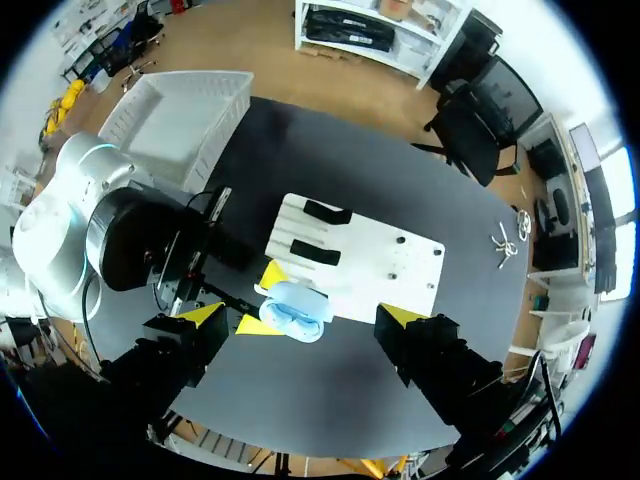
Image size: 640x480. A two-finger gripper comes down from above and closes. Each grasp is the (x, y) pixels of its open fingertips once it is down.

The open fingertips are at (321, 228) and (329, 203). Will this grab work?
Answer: Yes

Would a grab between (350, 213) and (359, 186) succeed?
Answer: No

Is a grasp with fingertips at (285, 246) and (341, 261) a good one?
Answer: Yes

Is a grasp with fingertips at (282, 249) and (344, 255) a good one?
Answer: Yes

